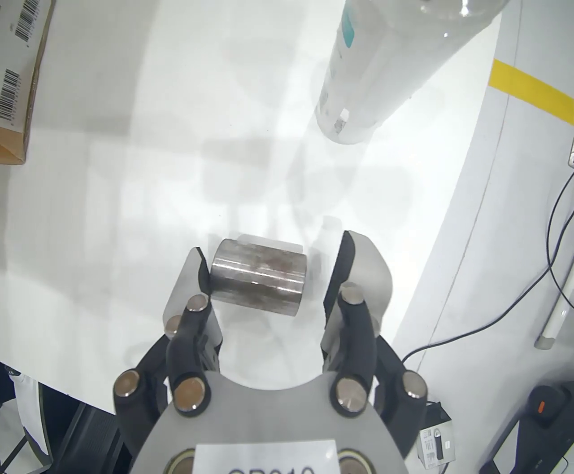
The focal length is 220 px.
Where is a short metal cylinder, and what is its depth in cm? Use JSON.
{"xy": [258, 278], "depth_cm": 11.3}
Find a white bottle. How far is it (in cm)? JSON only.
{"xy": [376, 76], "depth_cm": 7.1}
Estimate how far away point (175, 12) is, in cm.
12.9
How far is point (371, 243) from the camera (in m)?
0.108
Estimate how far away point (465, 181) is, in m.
0.670
